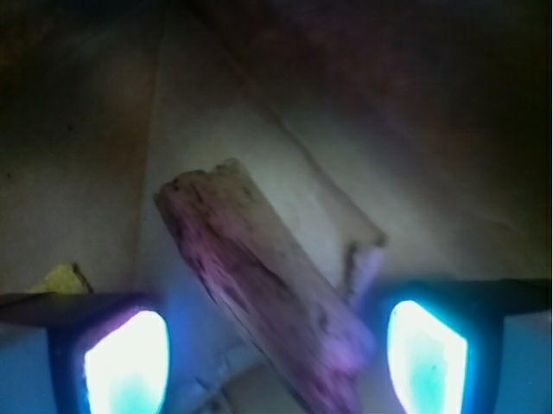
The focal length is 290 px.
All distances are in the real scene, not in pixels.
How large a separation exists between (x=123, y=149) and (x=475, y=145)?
90 millimetres

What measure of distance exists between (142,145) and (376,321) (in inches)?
2.90

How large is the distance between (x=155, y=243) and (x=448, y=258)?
0.076 metres

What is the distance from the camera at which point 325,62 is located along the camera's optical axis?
72mm

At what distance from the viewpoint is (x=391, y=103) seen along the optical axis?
2.83 inches

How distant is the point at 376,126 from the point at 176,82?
53mm

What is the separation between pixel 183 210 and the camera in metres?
0.060

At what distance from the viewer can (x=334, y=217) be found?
7.4cm

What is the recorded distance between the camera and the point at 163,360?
0.214ft

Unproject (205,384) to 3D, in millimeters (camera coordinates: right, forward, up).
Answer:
(-14, 65, -41)

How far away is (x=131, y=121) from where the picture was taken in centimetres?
7.1

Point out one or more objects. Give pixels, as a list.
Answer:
- wood chip [268,297]

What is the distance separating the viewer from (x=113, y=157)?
69 millimetres

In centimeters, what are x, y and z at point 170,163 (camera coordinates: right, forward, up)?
(-2.3, 7.1, 1.2)

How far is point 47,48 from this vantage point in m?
0.069
